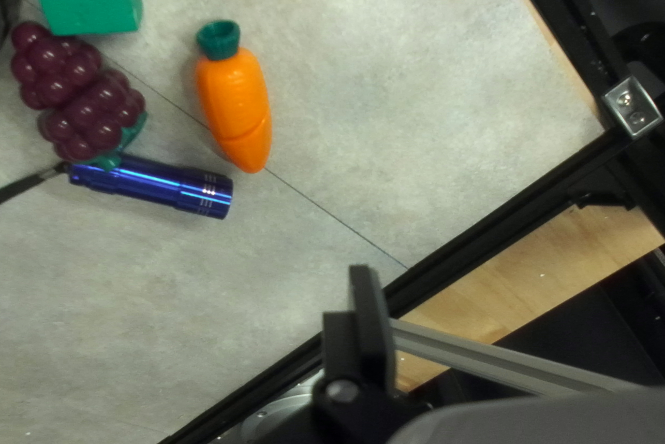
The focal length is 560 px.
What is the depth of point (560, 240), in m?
0.430
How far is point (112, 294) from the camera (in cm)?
39.9
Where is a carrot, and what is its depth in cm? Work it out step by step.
Pixel: (232, 90)
Opposite edges: (213, 22), (255, 172)
Span in pixels = √((255 - 213)² + (172 - 22)²) = 156 px
Actual span ≈ 7.8 cm
Distance from the camera = focal length × actual span / span in pixels = 560 × 7.8 / 156 = 28.0 cm
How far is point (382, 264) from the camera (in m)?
0.416
